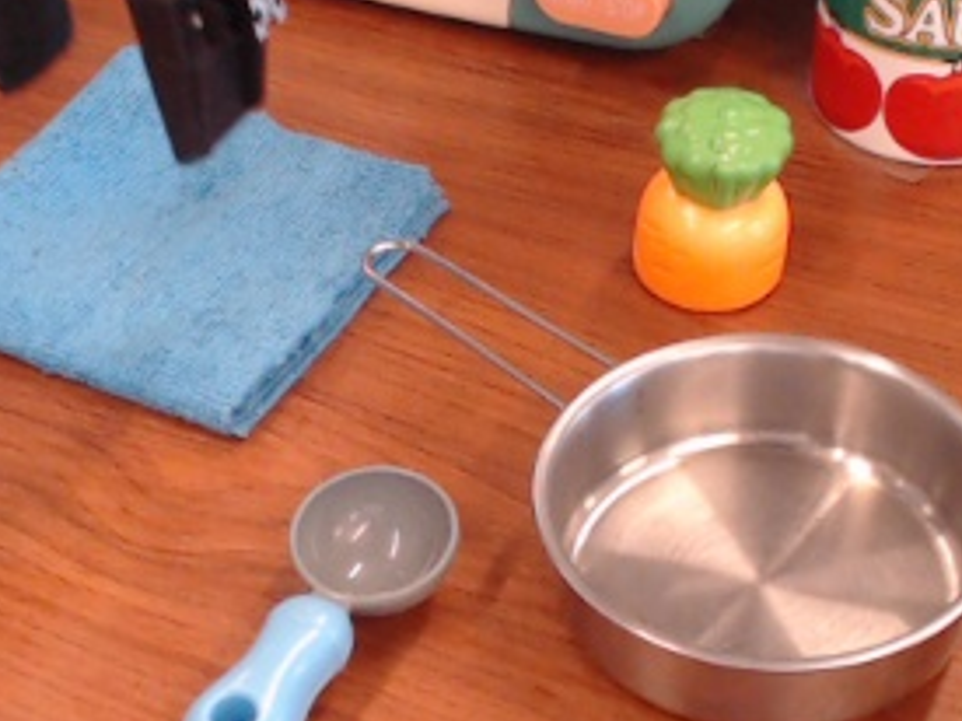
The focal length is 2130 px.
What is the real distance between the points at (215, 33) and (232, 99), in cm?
3.1
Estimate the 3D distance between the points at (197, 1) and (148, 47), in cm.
1.7
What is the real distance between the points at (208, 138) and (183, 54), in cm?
2.7
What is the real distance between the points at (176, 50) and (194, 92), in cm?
1.2
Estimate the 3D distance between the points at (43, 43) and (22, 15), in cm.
1.1
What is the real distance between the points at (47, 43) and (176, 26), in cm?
7.9
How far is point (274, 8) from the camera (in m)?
0.440
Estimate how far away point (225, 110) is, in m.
0.471
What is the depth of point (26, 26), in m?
0.492
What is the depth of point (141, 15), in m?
0.436
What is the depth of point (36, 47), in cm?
49.8
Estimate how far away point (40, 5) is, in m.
0.493
